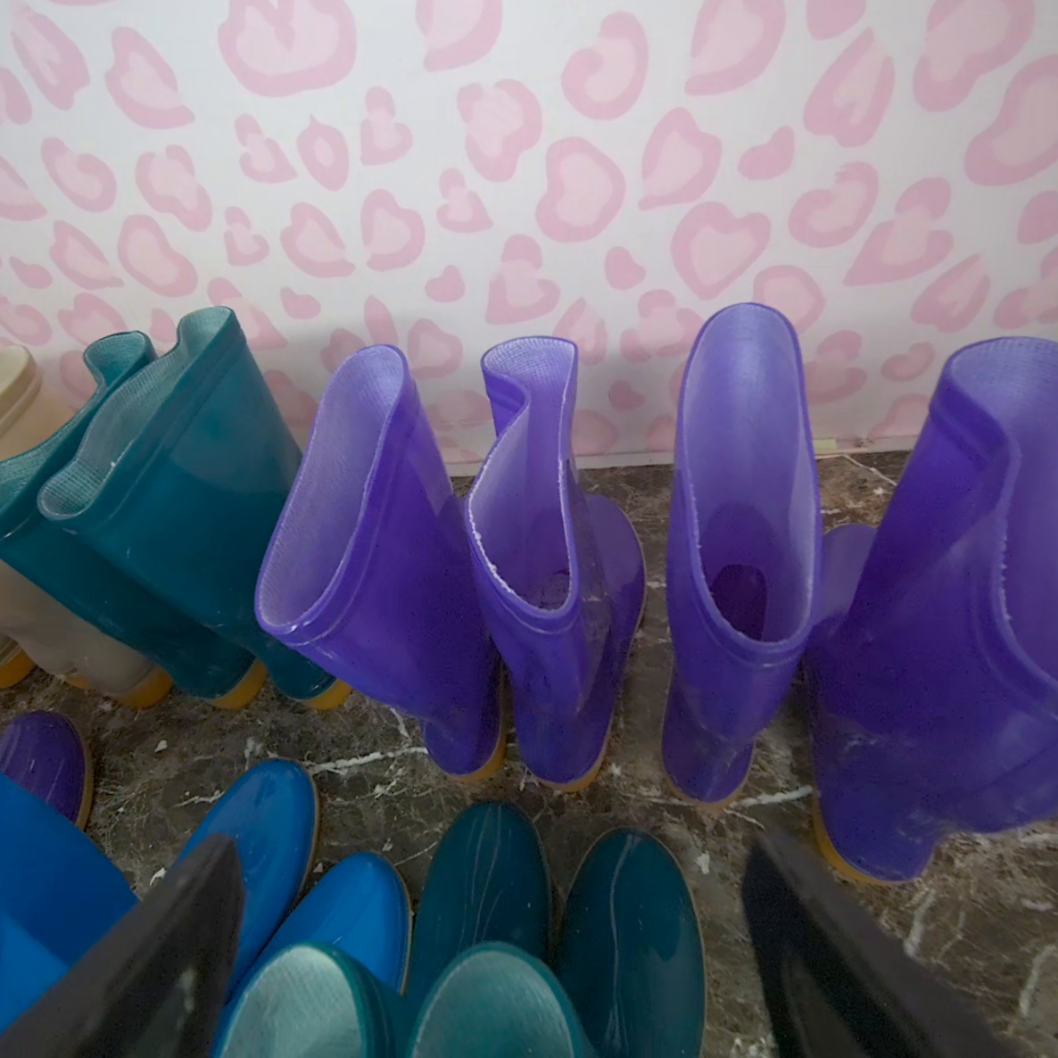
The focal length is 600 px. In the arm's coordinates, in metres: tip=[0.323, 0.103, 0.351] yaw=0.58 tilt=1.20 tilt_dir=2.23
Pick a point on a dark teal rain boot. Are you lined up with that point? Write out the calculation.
Dark teal rain boot: pixel (632, 974)
Where the gripper would land if it went straight down: (551, 953)
Offset right in the picture ≈ 0.018 m
Offset up in the picture ≈ 0.022 m, ignoring height (the point only appears below the landing spot because of the viewpoint)
Picture right, in the arm's axes = (cos(yaw), sin(yaw)) = (cos(0.58), sin(0.58)) = (0.836, 0.548)
Picture up, in the arm's axes = (-sin(yaw), cos(yaw)) = (-0.548, 0.836)
Move = offset right × picture right + offset up × picture up = 0.018 × (0.836, 0.548) + 0.022 × (-0.548, 0.836) = (0.003, 0.028) m
New position = tip + move = (0.323, 0.103) + (0.003, 0.028) = (0.326, 0.131) m
Length of the move = √(0.003² + 0.028²) = 0.028 m
Lined up (within 0.02 m)? 0.028 ≥ 0.02, so no
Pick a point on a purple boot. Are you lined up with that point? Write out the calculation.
Purple boot: pixel (567, 662)
Where the gripper would land if it went straight down: (551, 953)
Offset right in the picture ≈ 0.008 m
Offset up in the picture ≈ 0.102 m
Picture right, in the arm's axes = (cos(yaw), sin(yaw)) = (cos(0.58), sin(0.58)) = (0.836, 0.548)
Picture up, in the arm's axes = (-sin(yaw), cos(yaw)) = (-0.548, 0.836)
Move = offset right × picture right + offset up × picture up = 0.008 × (0.836, 0.548) + 0.102 × (-0.548, 0.836) = (-0.049, 0.090) m
New position = tip + move = (0.323, 0.103) + (-0.049, 0.090) = (0.274, 0.193) m
Length of the move = √((-0.049)² + 0.090²) = 0.102 m
Lined up (within 0.02 m)? 0.102 ≥ 0.02, so no
